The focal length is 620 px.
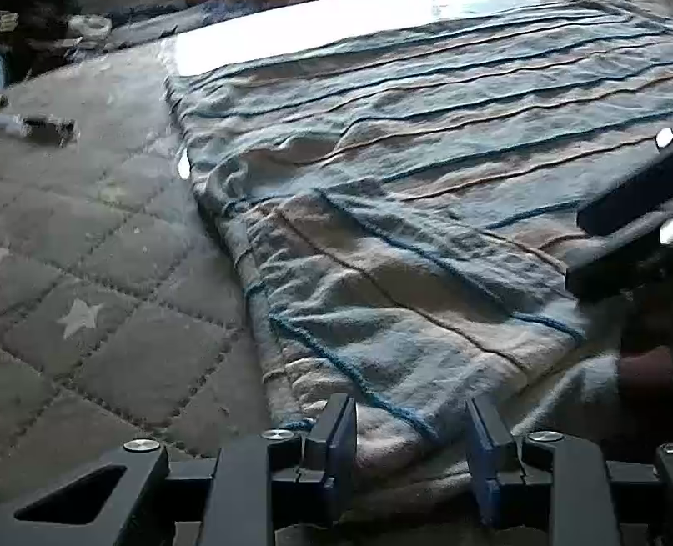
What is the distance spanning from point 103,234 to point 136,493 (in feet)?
0.826

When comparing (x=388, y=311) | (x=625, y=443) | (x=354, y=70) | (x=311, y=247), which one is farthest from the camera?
(x=354, y=70)

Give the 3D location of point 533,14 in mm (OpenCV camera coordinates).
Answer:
(170, -230, 497)

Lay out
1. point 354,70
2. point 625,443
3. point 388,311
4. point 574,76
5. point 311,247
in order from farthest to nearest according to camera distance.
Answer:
point 354,70 → point 574,76 → point 311,247 → point 388,311 → point 625,443

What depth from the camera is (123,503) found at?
8.0cm

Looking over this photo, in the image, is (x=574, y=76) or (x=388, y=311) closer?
(x=388, y=311)

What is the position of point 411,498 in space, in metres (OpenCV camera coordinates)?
(0.020, 0.062, 0.163)

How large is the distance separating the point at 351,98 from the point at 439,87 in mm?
60

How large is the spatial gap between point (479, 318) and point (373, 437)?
0.219ft

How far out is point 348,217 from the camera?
0.261 meters

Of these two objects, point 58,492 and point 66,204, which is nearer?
point 58,492

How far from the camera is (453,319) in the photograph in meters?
0.216

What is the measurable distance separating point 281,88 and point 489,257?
24.9cm

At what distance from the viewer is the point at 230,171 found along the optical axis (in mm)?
314

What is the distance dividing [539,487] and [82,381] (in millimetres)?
190

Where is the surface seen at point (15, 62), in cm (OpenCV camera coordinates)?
(-85.0, -53.4, 139.4)

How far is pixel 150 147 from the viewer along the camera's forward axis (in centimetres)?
39.1

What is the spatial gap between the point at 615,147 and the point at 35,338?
1.005 ft

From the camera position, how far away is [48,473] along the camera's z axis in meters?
0.195

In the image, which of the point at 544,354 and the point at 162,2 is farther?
the point at 162,2

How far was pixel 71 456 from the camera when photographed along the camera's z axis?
20.0 cm

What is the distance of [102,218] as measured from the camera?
1.069 feet

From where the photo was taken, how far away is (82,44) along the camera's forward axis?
1.450 metres
